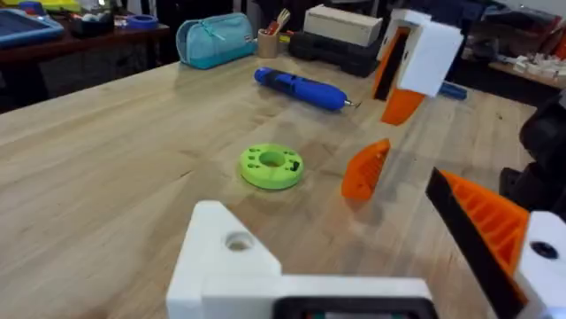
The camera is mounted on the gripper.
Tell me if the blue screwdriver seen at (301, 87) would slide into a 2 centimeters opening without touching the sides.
Nope
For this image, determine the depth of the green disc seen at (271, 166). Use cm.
~46.9 centimeters
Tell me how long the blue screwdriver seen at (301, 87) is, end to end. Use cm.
~22.1 centimeters
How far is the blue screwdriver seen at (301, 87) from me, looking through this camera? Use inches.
~25.4 inches
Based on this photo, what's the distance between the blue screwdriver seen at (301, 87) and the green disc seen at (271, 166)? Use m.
~0.241 meters
